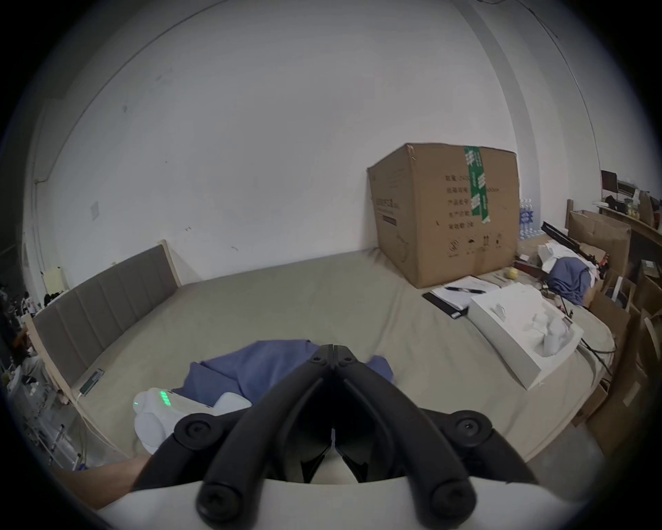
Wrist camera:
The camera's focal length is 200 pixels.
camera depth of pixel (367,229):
1191 millimeters.
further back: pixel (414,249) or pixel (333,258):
Pixel (333,258).
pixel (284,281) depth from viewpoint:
941 millimeters.
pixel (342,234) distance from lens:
1197 millimeters.
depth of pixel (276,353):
452 millimeters.
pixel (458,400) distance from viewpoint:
247 millimeters.
